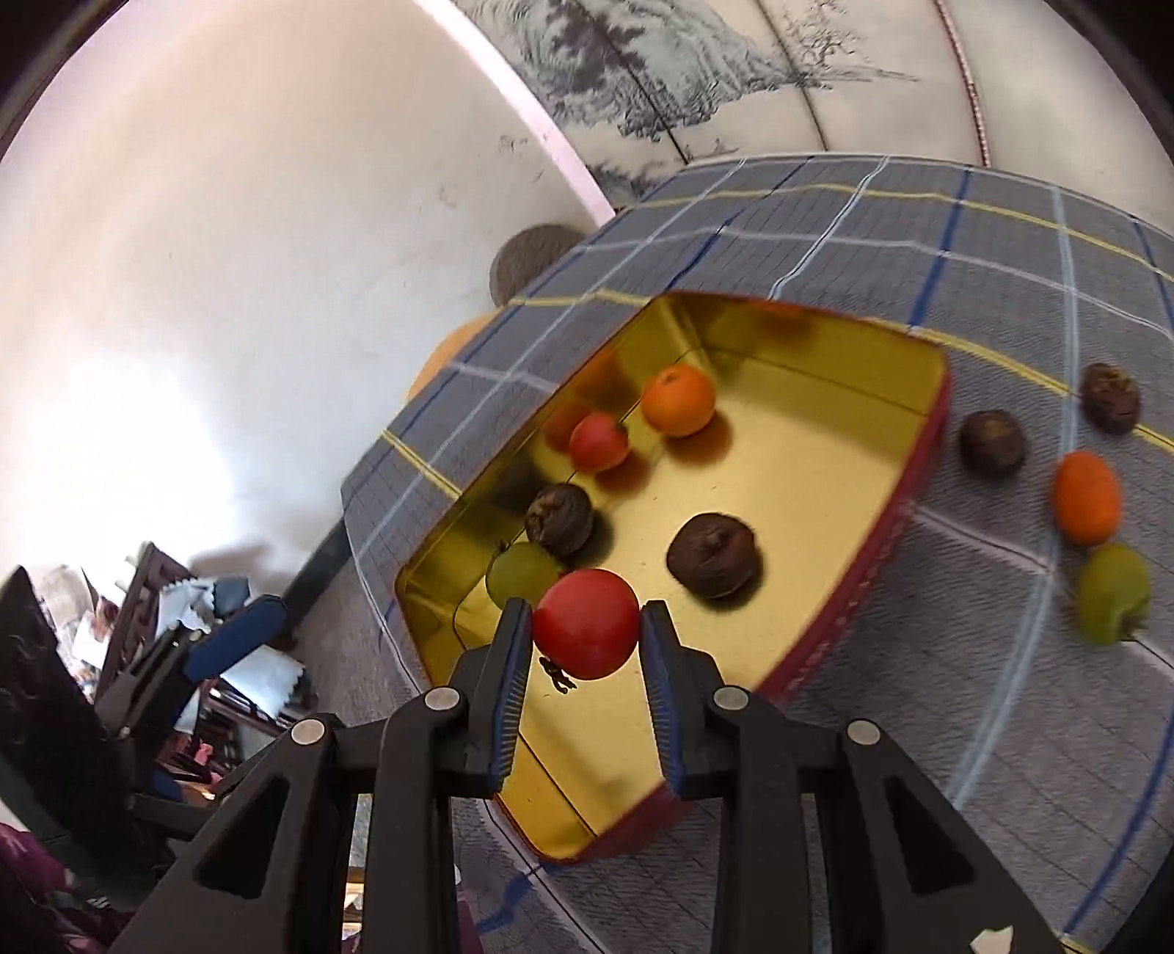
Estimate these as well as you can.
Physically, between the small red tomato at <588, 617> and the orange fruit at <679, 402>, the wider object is the orange fruit.
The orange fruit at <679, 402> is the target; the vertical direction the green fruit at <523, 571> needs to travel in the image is up.
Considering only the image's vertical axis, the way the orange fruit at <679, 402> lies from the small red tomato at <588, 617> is up.
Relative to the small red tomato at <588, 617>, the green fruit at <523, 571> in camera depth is farther.
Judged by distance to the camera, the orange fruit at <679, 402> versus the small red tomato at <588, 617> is farther.
